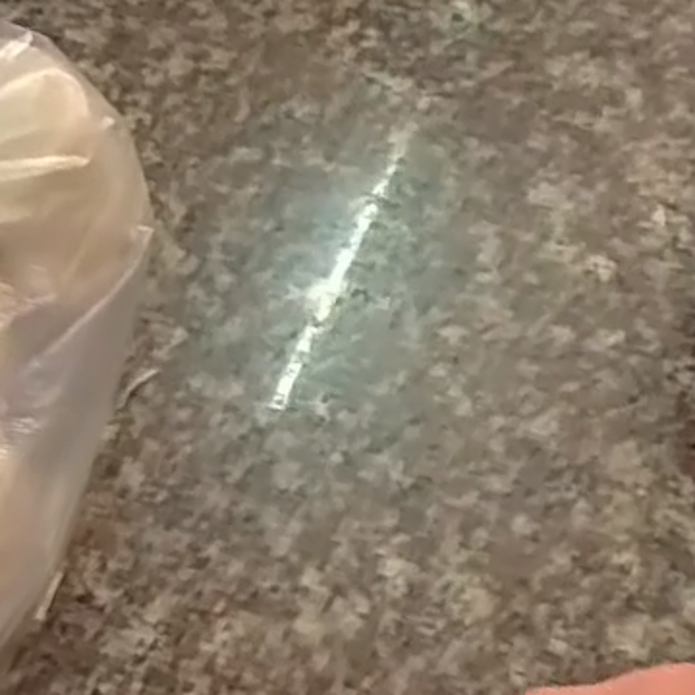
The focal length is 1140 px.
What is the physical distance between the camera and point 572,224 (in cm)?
41.4

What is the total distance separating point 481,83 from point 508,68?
0.042ft

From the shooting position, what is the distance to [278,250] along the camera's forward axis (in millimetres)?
416

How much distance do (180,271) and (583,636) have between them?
7.37 inches

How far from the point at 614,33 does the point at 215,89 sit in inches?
6.26

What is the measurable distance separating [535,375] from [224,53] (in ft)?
0.584

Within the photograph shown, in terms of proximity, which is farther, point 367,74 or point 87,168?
point 367,74

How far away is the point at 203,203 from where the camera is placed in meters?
0.422

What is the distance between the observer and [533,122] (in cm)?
43.2

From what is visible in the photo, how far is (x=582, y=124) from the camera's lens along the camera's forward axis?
429mm

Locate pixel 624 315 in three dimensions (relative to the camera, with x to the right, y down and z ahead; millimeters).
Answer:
(97, -11, 400)

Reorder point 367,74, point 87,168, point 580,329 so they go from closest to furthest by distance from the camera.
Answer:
point 87,168, point 580,329, point 367,74

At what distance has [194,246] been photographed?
415 mm

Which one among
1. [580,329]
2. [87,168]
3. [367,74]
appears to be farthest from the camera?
[367,74]

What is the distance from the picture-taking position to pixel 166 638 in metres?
0.364

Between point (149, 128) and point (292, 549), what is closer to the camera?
point (292, 549)

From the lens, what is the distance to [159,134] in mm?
433

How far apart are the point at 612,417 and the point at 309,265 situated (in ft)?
0.391

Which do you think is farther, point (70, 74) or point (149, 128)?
point (149, 128)

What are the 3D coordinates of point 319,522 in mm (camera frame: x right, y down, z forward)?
(-9, 58, 377)

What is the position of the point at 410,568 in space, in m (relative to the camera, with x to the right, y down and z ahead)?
(0.020, 0.071, 0.369)

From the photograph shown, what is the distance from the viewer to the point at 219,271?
412 millimetres

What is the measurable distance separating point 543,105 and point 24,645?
0.879 feet
